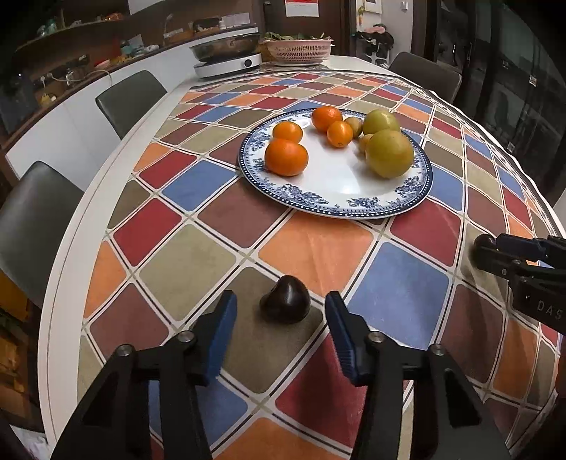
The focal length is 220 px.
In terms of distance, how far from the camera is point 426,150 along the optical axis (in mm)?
234

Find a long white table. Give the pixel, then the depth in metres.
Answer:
(117,149), 0.334 metres

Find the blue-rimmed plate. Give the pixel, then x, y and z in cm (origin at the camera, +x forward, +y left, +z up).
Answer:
(329, 207), at (16.6, -3.8, 2.6)

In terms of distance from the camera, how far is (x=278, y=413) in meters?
0.10

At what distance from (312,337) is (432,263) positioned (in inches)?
4.38

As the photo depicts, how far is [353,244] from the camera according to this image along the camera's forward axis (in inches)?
6.30

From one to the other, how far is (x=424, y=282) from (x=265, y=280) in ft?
0.39

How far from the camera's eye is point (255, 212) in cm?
18.6

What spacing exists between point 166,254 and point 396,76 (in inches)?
34.42

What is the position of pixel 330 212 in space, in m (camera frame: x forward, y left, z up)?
(0.162, -0.038, 0.022)

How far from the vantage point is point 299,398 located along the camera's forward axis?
0.10 meters

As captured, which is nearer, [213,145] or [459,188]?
[459,188]

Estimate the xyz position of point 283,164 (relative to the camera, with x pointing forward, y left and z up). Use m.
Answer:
(0.184, -0.003, 0.067)

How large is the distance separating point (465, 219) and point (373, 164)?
0.379 ft

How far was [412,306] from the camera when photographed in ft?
0.42

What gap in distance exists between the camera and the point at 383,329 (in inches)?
4.77

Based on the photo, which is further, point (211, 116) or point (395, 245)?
point (211, 116)

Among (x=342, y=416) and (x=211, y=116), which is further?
(x=211, y=116)

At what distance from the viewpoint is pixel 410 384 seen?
3.83 inches
